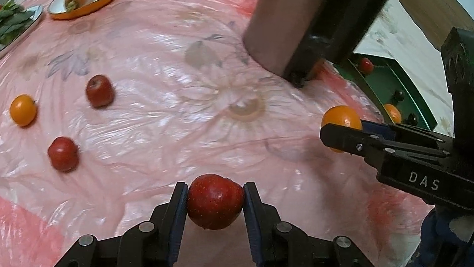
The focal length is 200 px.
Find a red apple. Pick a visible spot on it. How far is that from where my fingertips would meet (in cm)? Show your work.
Where the fingertips would meet: pixel (213, 188), depth ≈ 13.1 cm
Red apple: pixel (215, 201), depth ≈ 10.0 cm
Forward = object depth − fingertip depth = 10.0 − 13.1 = -3.1 cm
Right of the fingertips ≈ 0.1 cm
Down from the fingertips ≈ -0.1 cm
Distance = √(forward² + right² + down²) = √((-3.1)² + 0.1² + (-0.1)²) = 3.1 cm
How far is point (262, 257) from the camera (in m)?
0.065
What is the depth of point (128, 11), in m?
0.287
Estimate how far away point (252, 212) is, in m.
0.090
